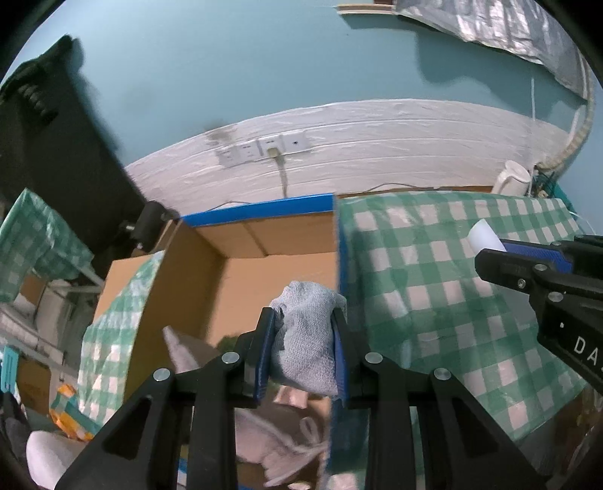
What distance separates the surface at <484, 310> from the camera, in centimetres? 24.5 centimetres
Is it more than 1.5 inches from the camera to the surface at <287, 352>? Yes
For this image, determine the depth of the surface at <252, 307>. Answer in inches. 12.6 inches
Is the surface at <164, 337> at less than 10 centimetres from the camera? No
